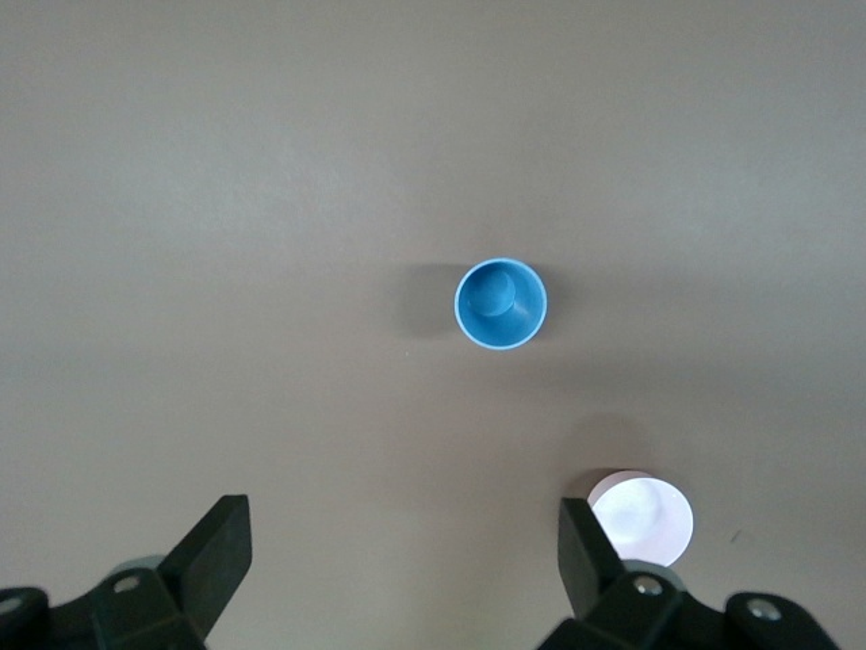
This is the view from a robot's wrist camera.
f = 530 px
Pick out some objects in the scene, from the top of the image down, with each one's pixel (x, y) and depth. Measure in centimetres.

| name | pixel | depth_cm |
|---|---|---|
| blue cup | [501, 305] | 57.2 |
| white cup | [646, 517] | 60.9 |

